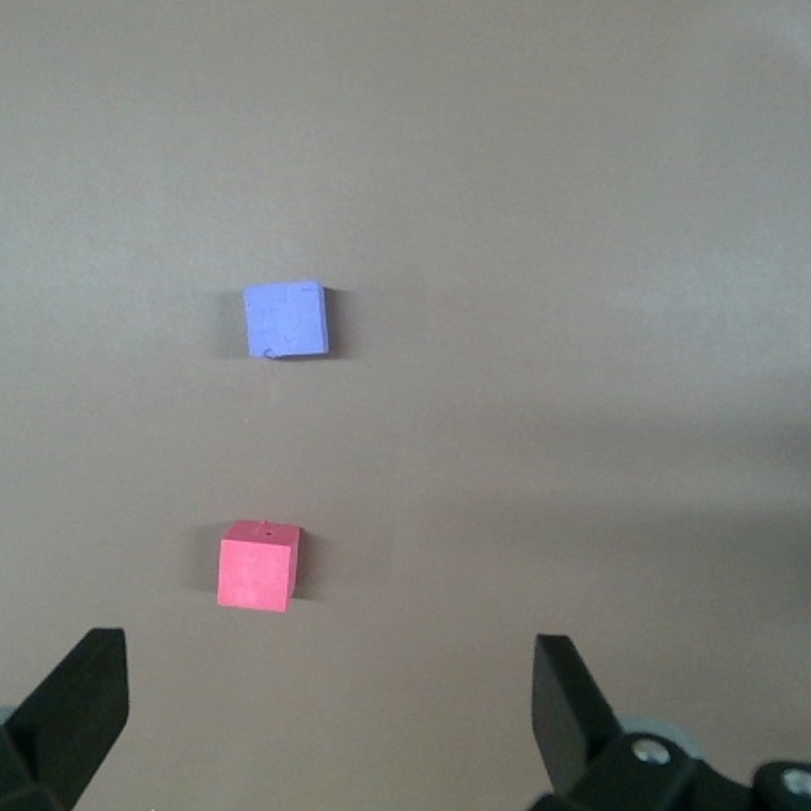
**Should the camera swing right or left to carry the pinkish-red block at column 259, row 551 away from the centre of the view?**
right

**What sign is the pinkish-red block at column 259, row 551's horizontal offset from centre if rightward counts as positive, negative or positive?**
negative

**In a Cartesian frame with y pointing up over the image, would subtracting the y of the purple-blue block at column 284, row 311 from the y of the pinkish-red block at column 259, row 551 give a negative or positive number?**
negative

